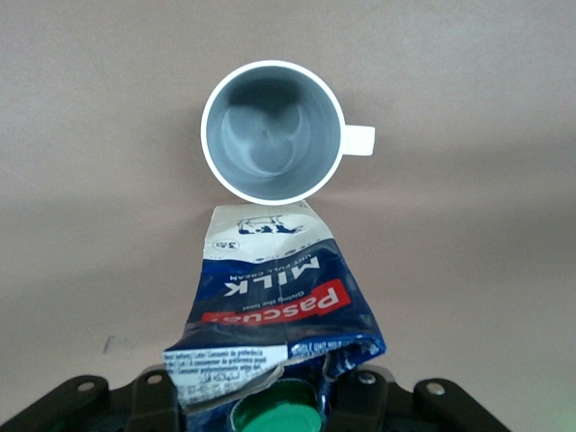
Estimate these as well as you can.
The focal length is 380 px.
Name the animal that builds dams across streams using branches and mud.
The beaver

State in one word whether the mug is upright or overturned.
Upright

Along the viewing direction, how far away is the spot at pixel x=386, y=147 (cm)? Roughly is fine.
Roughly 32 centimetres.

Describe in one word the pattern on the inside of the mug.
Plain

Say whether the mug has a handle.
Yes, the mug has a handle.

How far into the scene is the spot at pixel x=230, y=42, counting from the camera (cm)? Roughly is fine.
Roughly 29 centimetres.

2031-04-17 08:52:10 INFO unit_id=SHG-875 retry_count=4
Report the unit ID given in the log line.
The unit ID is SHG-875.

